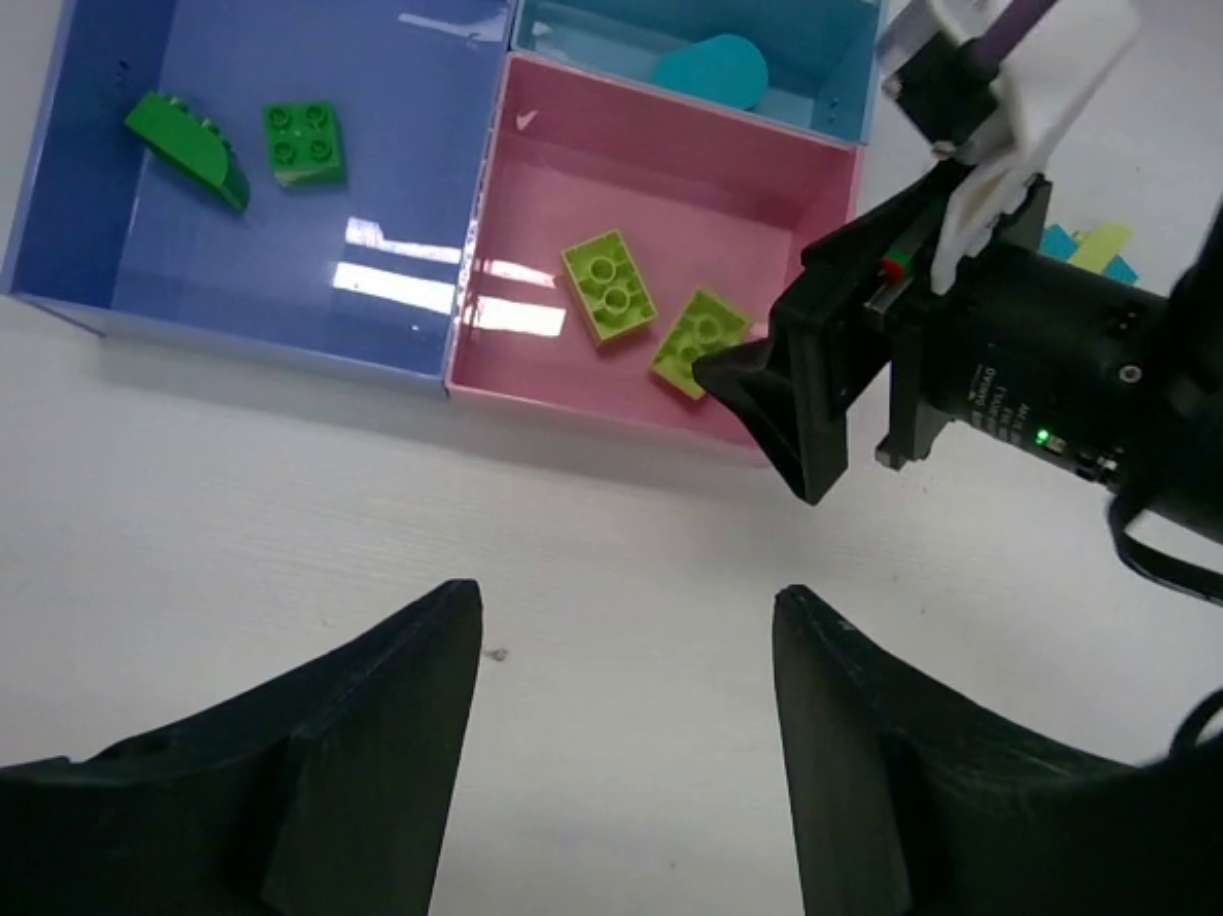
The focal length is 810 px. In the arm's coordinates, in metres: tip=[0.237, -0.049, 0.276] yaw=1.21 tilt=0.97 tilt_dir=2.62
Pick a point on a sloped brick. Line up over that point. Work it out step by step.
Sloped brick: pixel (186, 149)
Where the gripper would land: (523, 573)
Error right in the picture: about -0.153 m
Error up in the picture: about 0.186 m
Picture right, in the arm's axes = (cos(yaw), sin(yaw)) = (cos(1.21), sin(1.21)) = (0.353, 0.936)
Picture up, in the arm's axes = (-sin(yaw), cos(yaw)) = (-0.936, 0.353)
Move = error right * picture right + error up * picture up = -0.153 * (0.353, 0.936) + 0.186 * (-0.936, 0.353) = (-0.228, -0.078) m
Target = tip + move = (0.237, -0.049) + (-0.228, -0.078) = (0.009, -0.127) m
Length of the move = sqrt((-0.228)^2 + (-0.078)^2) = 0.241 m
Already lined up (within 0.02 m)? 0.241 >= 0.02, so no
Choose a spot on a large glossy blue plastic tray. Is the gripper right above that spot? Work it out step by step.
Large glossy blue plastic tray: pixel (248, 268)
Where the gripper would land: (523, 573)
Error right in the picture: about -0.134 m
Error up in the picture: about 0.145 m
Picture right, in the arm's axes = (cos(yaw), sin(yaw)) = (cos(1.21), sin(1.21)) = (0.353, 0.936)
Picture up, in the arm's axes = (-sin(yaw), cos(yaw)) = (-0.936, 0.353)
Move = error right * picture right + error up * picture up = -0.134 * (0.353, 0.936) + 0.145 * (-0.936, 0.353) = (-0.183, -0.074) m
Target = tip + move = (0.237, -0.049) + (-0.183, -0.074) = (0.054, -0.123) m
Length of the move = sqrt((-0.183)^2 + (-0.074)^2) = 0.197 m
Lined up (within 0.02 m)? 0.197 >= 0.02, so no
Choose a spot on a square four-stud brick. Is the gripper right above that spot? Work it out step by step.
Square four-stud brick: pixel (303, 141)
Where the gripper would land: (523, 573)
Error right in the picture: about -0.108 m
Error up in the picture: about 0.203 m
Picture right, in the arm's axes = (cos(yaw), sin(yaw)) = (cos(1.21), sin(1.21)) = (0.353, 0.936)
Picture up, in the arm's axes = (-sin(yaw), cos(yaw)) = (-0.936, 0.353)
Move = error right * picture right + error up * picture up = -0.108 * (0.353, 0.936) + 0.203 * (-0.936, 0.353) = (-0.228, -0.029) m
Target = tip + move = (0.237, -0.049) + (-0.228, -0.029) = (0.009, -0.078) m
Length of the move = sqrt((-0.228)^2 + (-0.029)^2) = 0.230 m
Lined up (within 0.02 m)? 0.230 >= 0.02, so no
